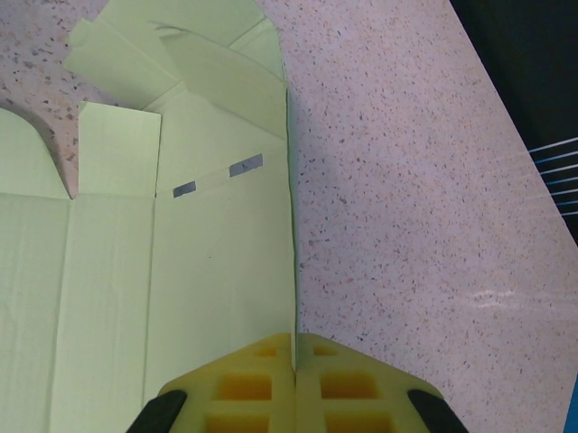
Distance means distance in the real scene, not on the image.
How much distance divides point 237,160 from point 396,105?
22.3cm

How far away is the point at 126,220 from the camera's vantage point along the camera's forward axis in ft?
0.585

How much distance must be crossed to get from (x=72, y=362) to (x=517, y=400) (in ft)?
1.336

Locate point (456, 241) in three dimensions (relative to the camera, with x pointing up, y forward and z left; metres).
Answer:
(-0.020, 0.337, -0.159)

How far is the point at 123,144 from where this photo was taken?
0.172 metres

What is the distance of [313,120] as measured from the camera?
0.856 feet

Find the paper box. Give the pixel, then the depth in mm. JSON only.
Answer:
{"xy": [217, 262], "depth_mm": 143}

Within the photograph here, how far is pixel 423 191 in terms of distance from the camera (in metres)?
0.319

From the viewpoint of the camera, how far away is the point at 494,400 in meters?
0.339

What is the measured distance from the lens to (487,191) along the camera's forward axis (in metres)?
0.378

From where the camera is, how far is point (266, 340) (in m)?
0.084

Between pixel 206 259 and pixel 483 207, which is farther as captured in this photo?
pixel 483 207

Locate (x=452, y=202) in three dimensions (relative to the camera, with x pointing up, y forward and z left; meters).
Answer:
(0.017, 0.341, -0.156)

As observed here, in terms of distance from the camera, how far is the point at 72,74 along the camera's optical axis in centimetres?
17.9

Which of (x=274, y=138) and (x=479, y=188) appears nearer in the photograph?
(x=274, y=138)

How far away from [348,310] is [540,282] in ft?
0.991

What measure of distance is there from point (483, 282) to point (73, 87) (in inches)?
14.74

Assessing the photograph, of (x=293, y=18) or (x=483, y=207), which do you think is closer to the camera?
(x=293, y=18)
